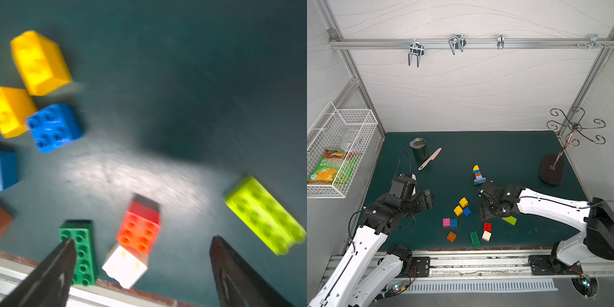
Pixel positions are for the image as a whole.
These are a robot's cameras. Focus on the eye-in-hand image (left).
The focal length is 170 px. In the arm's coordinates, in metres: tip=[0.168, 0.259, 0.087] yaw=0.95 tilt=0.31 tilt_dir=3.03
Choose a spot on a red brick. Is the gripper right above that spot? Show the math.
Red brick: pixel (139, 229)
Where the gripper would land: (150, 191)
Gap right in the picture ≈ -0.007 m
Gap up in the picture ≈ -0.028 m
Picture right, in the arm's axes = (cos(yaw), sin(yaw)) = (cos(0.95), sin(0.95)) = (0.582, 0.813)
Picture up, in the arm's axes = (-sin(yaw), cos(yaw)) = (-0.813, 0.582)
Move = gap right * picture right + gap up * picture up = -0.007 * (0.582, 0.813) + (-0.028) * (-0.813, 0.582) = (0.019, -0.022) m
Goal = tip + move = (0.168, 0.259) + (0.019, -0.022) = (0.187, 0.237) m
Distance to move = sqrt(0.019^2 + (-0.022)^2) = 0.029 m
Lined up (within 0.02 m)? 0.029 >= 0.02, so no
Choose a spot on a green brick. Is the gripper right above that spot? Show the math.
Green brick: pixel (82, 255)
Where the gripper would land: (150, 191)
Gap right in the picture ≈ -0.070 m
Gap up in the picture ≈ -0.069 m
Picture right, in the arm's axes = (cos(yaw), sin(yaw)) = (cos(0.95), sin(0.95)) = (0.582, 0.813)
Picture up, in the arm's axes = (-sin(yaw), cos(yaw)) = (-0.813, 0.582)
Move = gap right * picture right + gap up * picture up = -0.070 * (0.582, 0.813) + (-0.069) * (-0.813, 0.582) = (0.015, -0.097) m
Goal = tip + move = (0.168, 0.259) + (0.015, -0.097) = (0.183, 0.162) m
Distance to move = sqrt(0.015^2 + (-0.097)^2) = 0.098 m
Lined up (within 0.02 m)? 0.098 >= 0.02, so no
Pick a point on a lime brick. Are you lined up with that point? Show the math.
Lime brick: pixel (265, 215)
Where the gripper would land: (150, 191)
Gap right in the picture ≈ 0.101 m
Gap up in the picture ≈ -0.010 m
Picture right, in the arm's axes = (cos(yaw), sin(yaw)) = (cos(0.95), sin(0.95)) = (0.582, 0.813)
Picture up, in the arm's axes = (-sin(yaw), cos(yaw)) = (-0.813, 0.582)
Move = gap right * picture right + gap up * picture up = 0.101 * (0.582, 0.813) + (-0.010) * (-0.813, 0.582) = (0.067, 0.076) m
Goal = tip + move = (0.168, 0.259) + (0.067, 0.076) = (0.235, 0.335) m
Distance to move = sqrt(0.067^2 + 0.076^2) = 0.101 m
Lined up (within 0.02 m)? 0.101 >= 0.02, so no
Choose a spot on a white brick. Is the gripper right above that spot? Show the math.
White brick: pixel (125, 266)
Where the gripper would land: (150, 191)
Gap right in the picture ≈ -0.021 m
Gap up in the picture ≈ -0.068 m
Picture right, in the arm's axes = (cos(yaw), sin(yaw)) = (cos(0.95), sin(0.95)) = (0.582, 0.813)
Picture up, in the arm's axes = (-sin(yaw), cos(yaw)) = (-0.813, 0.582)
Move = gap right * picture right + gap up * picture up = -0.021 * (0.582, 0.813) + (-0.068) * (-0.813, 0.582) = (0.043, -0.057) m
Goal = tip + move = (0.168, 0.259) + (0.043, -0.057) = (0.211, 0.202) m
Distance to move = sqrt(0.043^2 + (-0.057)^2) = 0.071 m
Lined up (within 0.02 m)? 0.071 >= 0.02, so no
